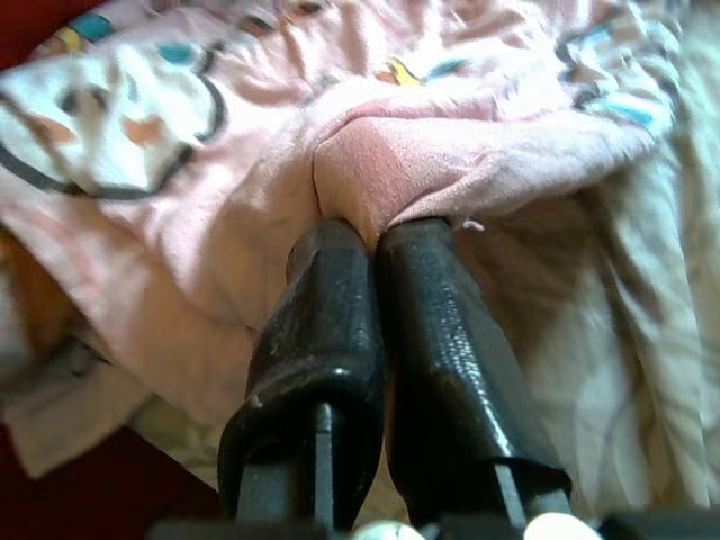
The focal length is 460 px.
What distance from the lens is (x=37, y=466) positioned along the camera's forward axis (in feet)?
1.084

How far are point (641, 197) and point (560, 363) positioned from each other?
4.82 inches

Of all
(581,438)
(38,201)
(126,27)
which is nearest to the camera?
(581,438)

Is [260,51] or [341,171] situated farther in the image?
[260,51]

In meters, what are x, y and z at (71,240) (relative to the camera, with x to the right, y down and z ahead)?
(-0.176, -0.016, 0.277)

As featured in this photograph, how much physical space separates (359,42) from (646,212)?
266mm

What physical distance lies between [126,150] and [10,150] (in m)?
0.070

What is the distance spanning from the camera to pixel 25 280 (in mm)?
275

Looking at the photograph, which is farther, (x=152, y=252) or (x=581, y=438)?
(x=152, y=252)

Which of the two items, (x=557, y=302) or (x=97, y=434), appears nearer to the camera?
(x=557, y=302)

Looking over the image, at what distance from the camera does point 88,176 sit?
28.3cm

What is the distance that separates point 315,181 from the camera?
0.351 feet

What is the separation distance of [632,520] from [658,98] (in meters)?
0.336

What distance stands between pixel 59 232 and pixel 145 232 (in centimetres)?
5.1

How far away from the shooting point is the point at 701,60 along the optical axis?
1.170 feet

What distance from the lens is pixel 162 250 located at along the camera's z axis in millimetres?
271

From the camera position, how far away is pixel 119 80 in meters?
0.317

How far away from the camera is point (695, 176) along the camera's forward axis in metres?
0.292

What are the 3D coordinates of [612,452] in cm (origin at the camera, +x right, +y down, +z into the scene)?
(13.0, 9.5, 22.4)

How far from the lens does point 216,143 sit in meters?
0.317

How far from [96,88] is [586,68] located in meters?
0.354

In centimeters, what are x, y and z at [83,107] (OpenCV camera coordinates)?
(-18.4, -10.7, 30.2)

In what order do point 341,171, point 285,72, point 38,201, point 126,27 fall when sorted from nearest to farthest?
point 341,171 → point 38,201 → point 285,72 → point 126,27
